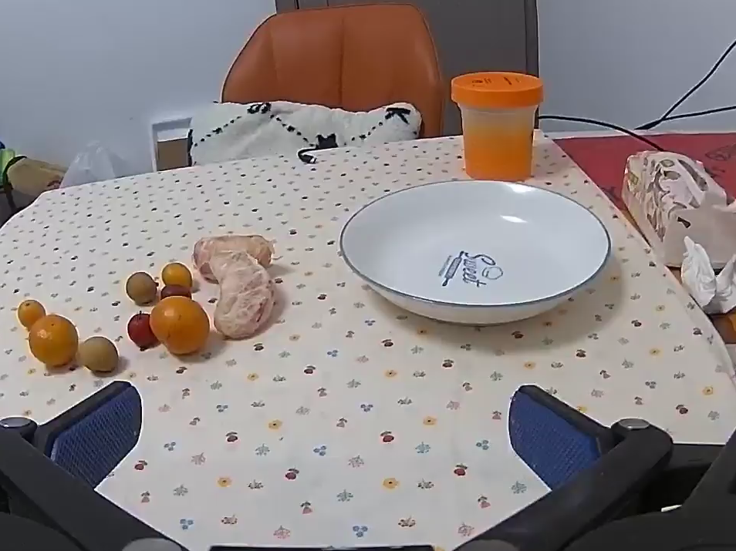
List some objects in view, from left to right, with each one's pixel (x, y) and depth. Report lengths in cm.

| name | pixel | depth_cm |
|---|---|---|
| orange fruit | [29, 311] | 43.5 |
| orange fruit | [53, 340] | 38.2 |
| small brown fruit | [97, 354] | 37.5 |
| small brown fruit | [141, 287] | 45.5 |
| orange fruit | [173, 273] | 46.5 |
| orange fruit | [182, 325] | 37.8 |
| brown leather chair | [358, 57] | 112.9 |
| white oval plate | [474, 252] | 46.3 |
| orange plastic jar | [498, 110] | 55.9 |

